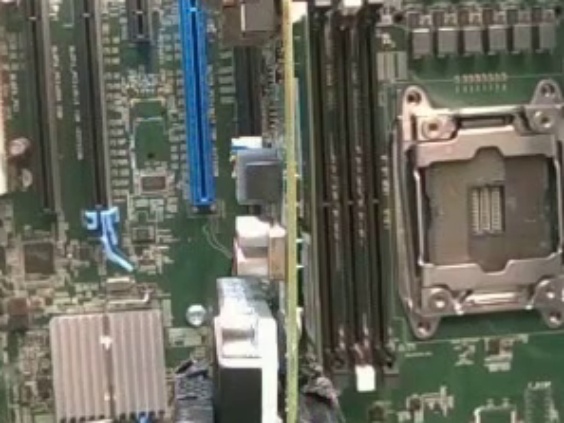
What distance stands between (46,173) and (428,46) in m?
0.16

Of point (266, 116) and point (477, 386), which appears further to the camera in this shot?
point (477, 386)

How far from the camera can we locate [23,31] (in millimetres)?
279

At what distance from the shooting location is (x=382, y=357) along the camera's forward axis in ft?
1.01

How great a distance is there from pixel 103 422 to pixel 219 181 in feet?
0.35

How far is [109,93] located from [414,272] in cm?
14.2

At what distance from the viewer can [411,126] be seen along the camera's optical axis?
0.31 metres

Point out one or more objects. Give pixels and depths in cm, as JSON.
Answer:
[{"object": "motherboard", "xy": [502, 408], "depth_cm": 32.6}]

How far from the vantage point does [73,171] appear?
0.29 meters

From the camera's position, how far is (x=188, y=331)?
0.30m

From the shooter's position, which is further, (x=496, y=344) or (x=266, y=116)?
(x=496, y=344)

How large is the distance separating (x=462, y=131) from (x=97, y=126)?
0.477ft

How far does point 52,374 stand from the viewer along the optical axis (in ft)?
0.98

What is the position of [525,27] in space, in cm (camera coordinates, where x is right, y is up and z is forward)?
(9.6, 7.4, 30.3)

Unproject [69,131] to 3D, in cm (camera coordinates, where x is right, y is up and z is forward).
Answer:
(-8.4, 3.1, 28.8)

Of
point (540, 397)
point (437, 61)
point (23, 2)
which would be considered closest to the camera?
point (23, 2)

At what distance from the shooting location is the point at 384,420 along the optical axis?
31.9 cm

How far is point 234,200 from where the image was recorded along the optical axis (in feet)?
0.98
